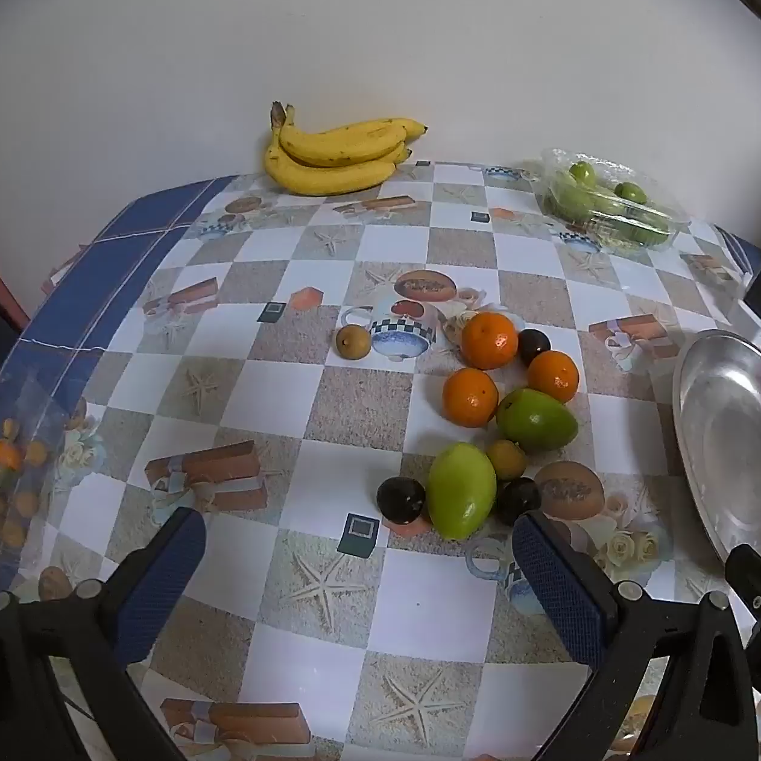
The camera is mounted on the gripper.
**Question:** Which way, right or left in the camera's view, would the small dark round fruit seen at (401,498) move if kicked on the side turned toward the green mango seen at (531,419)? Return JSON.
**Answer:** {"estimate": "left"}

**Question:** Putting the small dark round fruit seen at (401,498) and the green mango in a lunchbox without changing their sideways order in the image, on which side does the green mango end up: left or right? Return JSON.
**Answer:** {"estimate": "right"}

